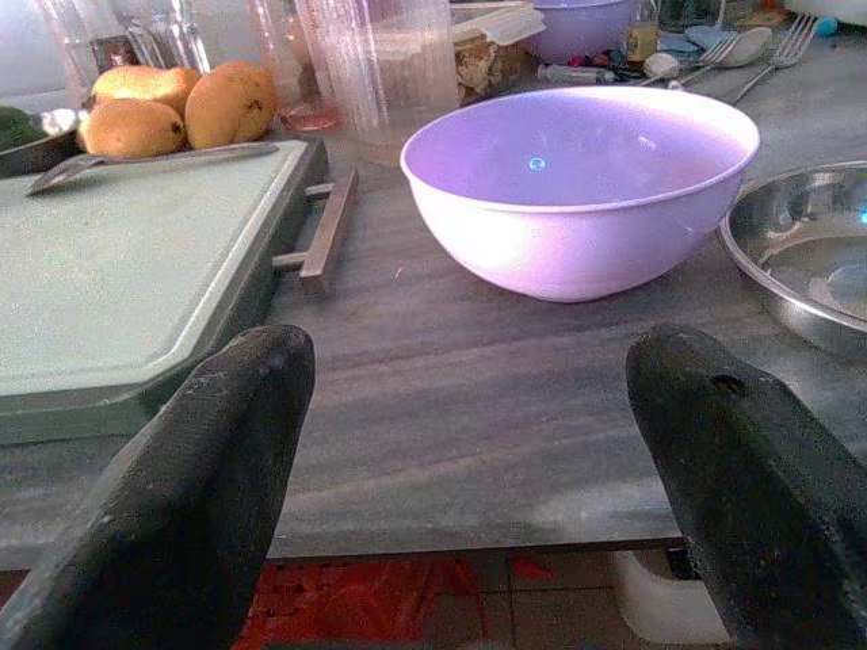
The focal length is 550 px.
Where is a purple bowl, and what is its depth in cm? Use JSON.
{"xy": [571, 195], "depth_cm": 25.8}
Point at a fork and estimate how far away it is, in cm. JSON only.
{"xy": [793, 46], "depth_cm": 48.8}
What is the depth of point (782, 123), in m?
0.36
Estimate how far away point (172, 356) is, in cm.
20.1
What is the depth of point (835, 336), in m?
0.17
